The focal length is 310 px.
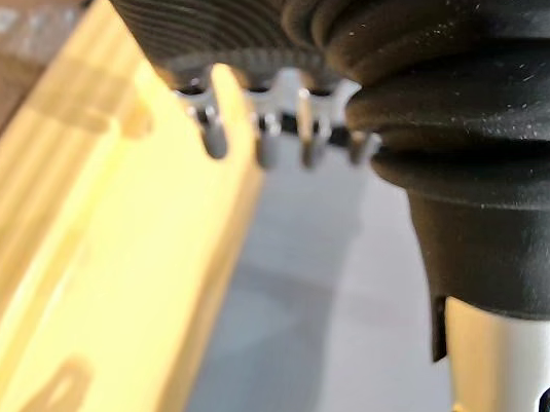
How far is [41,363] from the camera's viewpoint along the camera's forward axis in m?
0.150

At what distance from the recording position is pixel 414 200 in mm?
64

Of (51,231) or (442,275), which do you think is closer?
(442,275)

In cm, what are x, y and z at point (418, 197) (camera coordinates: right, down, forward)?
(2.9, -0.1, 6.2)

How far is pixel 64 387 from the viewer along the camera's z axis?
17.3 centimetres

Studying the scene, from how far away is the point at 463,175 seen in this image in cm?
5.1

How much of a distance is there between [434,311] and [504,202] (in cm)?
3.0

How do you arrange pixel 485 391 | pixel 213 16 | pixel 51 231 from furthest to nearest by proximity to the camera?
pixel 51 231 → pixel 213 16 → pixel 485 391

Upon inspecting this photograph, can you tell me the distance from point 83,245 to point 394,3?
0.176m

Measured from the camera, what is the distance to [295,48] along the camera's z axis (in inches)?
3.44

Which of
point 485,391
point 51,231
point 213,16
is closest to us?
point 485,391

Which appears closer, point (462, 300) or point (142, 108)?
point (462, 300)

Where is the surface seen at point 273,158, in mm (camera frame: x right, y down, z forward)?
(0, -23, 159)

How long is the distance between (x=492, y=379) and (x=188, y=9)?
0.105 meters

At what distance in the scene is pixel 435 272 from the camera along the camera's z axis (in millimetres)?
64

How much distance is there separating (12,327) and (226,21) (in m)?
0.155

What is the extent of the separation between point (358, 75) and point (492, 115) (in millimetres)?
29

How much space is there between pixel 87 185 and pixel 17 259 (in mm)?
47

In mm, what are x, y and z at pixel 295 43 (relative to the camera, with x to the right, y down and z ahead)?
(5, -41, 82)

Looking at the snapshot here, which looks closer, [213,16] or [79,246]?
[213,16]

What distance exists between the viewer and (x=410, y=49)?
5.5cm

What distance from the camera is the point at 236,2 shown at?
0.077m

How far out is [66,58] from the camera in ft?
0.641
